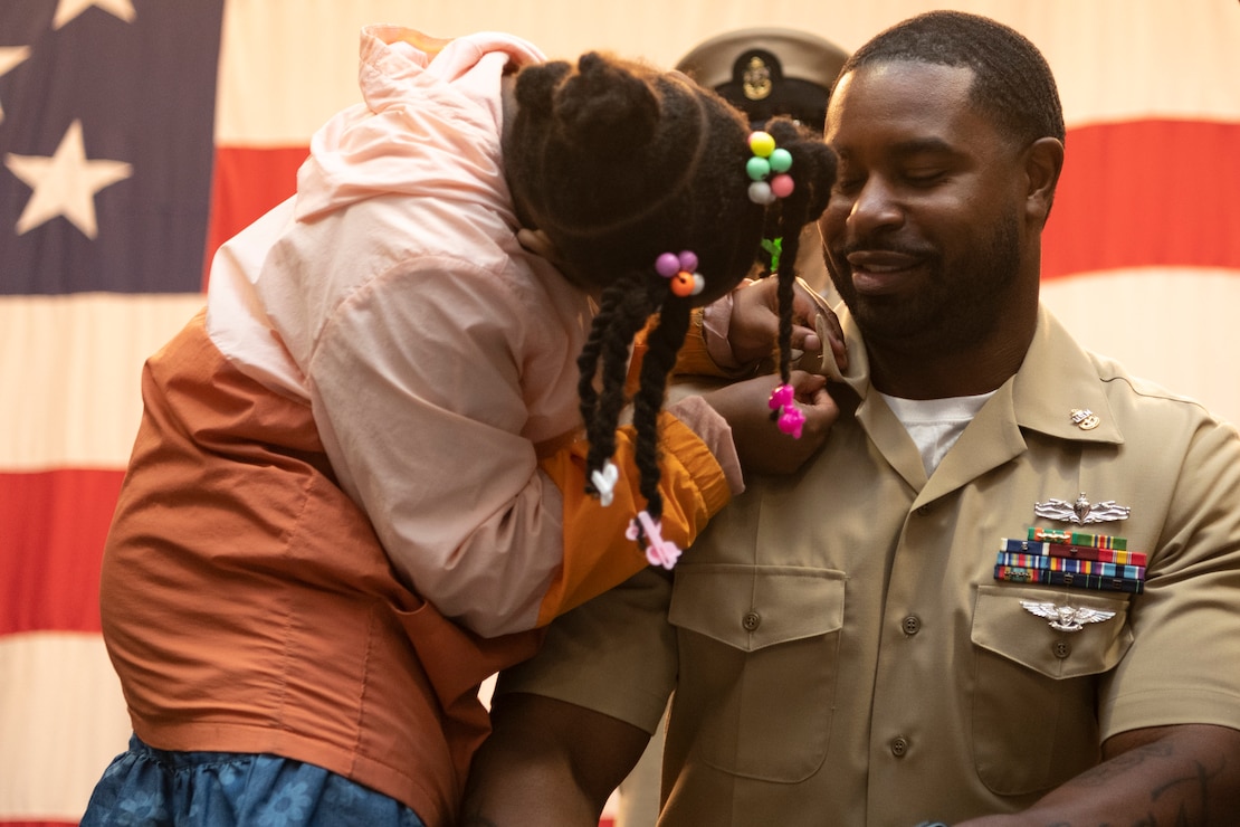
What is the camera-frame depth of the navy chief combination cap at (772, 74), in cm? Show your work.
Edge pixels: (676, 65), (844, 64)
True span parallel to the image plane ≈ 15.7 cm
Span in the image = sqrt((844 - 676)^2 + (65 - 64)^2) = 168 px
Focal length ≈ 5210 px
Depth = focal length * true span / span in the image = 5210 * 15.7 / 168 = 486.9 cm
